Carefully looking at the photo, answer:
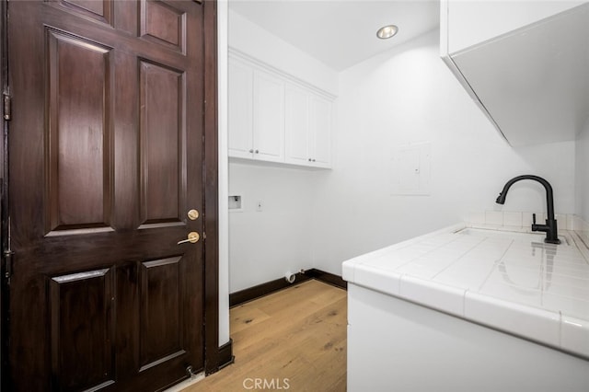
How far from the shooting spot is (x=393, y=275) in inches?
24.6

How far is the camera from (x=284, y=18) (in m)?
2.01

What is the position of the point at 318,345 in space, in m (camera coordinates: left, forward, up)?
(-0.17, 1.73, -1.06)

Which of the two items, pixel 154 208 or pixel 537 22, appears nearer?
pixel 537 22

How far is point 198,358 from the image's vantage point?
141cm

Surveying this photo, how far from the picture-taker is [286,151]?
238 cm

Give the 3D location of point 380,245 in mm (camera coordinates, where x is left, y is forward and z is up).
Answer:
(-872, 2480, -499)

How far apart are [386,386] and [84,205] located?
1340 millimetres

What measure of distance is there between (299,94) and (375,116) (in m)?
0.81

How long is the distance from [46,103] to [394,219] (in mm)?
2489

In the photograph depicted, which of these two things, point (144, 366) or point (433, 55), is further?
point (433, 55)

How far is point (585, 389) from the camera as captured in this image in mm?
415

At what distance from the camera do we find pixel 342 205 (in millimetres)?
2807

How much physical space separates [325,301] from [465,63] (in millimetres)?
2309

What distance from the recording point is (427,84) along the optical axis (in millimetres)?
2170

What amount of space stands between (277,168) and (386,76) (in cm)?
144

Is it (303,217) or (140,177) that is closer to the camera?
(140,177)

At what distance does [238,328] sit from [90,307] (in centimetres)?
112

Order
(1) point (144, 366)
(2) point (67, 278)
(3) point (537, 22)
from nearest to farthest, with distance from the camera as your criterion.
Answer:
(3) point (537, 22), (2) point (67, 278), (1) point (144, 366)

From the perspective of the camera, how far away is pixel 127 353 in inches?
46.6

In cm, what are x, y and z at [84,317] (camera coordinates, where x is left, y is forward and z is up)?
(93, 108, -54)

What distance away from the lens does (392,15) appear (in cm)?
193

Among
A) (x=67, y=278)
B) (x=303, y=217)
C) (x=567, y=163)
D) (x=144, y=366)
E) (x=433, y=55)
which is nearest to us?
(x=67, y=278)
